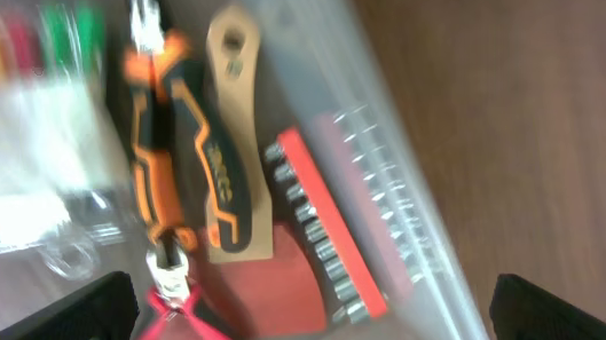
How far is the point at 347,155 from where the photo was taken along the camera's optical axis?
0.226m

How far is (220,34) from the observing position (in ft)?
0.594

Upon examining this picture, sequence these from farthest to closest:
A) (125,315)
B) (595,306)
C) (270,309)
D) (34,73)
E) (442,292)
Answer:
(595,306), (442,292), (270,309), (34,73), (125,315)

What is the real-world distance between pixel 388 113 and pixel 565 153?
5.43 inches

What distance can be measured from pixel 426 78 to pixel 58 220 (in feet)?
0.721

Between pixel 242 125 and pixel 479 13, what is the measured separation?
170 millimetres

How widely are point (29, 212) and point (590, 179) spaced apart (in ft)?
1.141

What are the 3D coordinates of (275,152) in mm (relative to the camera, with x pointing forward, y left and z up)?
(210, 15, 10)

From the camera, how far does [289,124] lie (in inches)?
8.54

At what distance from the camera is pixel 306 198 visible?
209mm

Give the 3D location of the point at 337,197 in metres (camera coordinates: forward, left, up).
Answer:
(0.228, -0.021, -0.017)

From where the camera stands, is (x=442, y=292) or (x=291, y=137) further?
(x=442, y=292)

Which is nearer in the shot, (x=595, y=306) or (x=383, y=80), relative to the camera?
(x=383, y=80)

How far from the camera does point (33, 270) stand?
201 mm

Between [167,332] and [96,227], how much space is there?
72 millimetres

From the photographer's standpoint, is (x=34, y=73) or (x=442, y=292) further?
(x=442, y=292)

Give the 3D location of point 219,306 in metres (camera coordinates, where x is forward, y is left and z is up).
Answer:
(0.205, 0.045, -0.074)

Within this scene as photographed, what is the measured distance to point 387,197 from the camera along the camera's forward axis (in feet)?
0.769

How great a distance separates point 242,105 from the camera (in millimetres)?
187

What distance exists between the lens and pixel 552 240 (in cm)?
26.3

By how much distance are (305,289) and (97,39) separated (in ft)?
0.559

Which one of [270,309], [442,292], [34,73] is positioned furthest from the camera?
[442,292]

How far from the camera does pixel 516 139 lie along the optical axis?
0.248m
